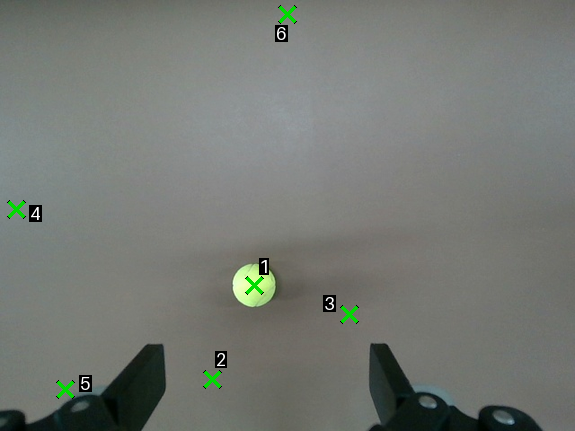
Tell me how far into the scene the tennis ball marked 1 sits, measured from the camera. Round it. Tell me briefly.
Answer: Roughly 20 inches.
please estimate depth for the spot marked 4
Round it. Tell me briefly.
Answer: Looks like 21 inches.
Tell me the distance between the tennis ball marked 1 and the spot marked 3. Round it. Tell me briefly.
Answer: About 7 inches, straight-line.
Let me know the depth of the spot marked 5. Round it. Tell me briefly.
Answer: The spot marked 5 sits about 23 inches away.
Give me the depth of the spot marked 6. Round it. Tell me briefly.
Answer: I'd say 20 inches.
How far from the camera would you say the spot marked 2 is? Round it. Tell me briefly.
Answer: About 23 inches.
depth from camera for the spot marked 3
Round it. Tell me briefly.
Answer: Somewhere near 22 inches.
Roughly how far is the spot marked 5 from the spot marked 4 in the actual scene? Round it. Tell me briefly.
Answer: It's about 12 inches.
